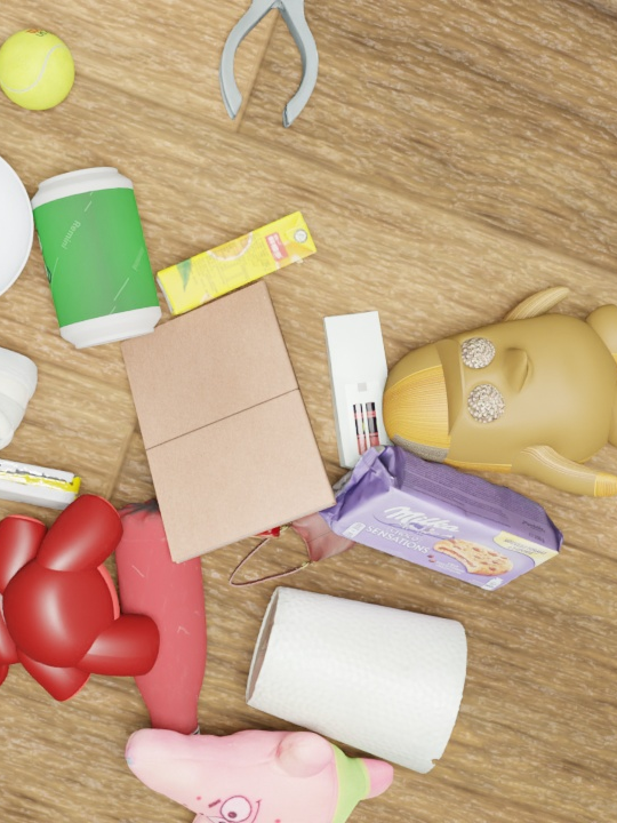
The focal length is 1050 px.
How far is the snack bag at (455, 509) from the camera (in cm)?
90.7
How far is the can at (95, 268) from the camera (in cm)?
88.9
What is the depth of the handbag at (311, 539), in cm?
94.9
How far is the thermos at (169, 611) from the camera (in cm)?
91.9
